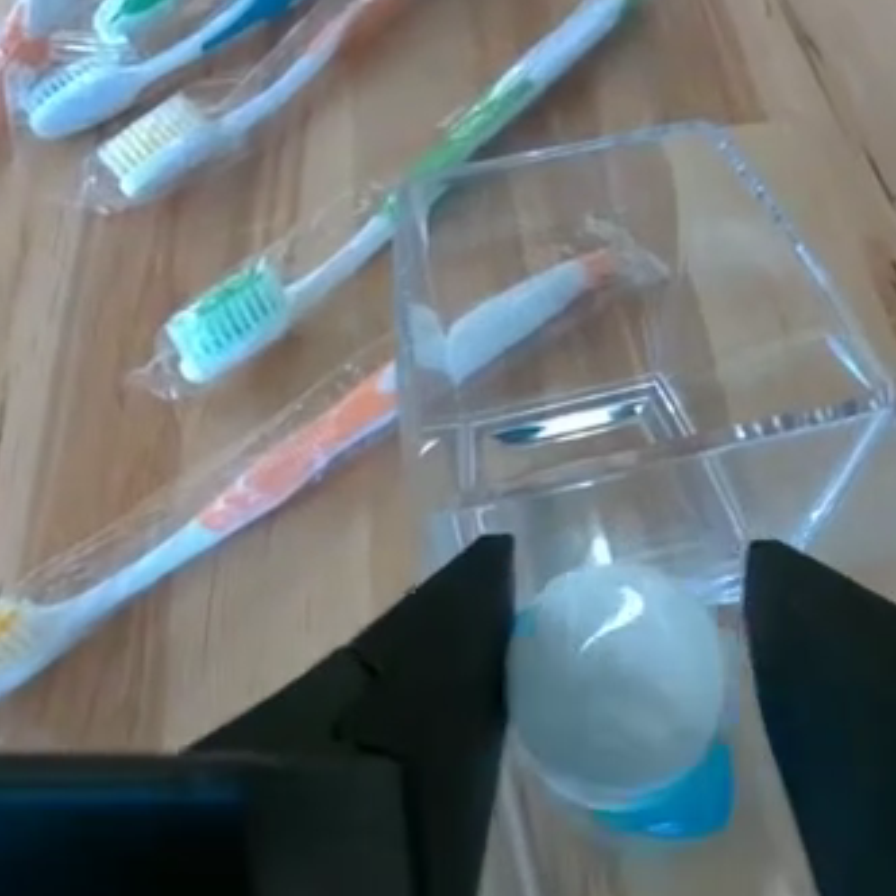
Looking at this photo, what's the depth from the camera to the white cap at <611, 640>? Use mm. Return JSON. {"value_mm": 86}
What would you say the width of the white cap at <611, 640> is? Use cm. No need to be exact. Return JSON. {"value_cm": 2}
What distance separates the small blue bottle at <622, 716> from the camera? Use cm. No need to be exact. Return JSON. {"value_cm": 8}
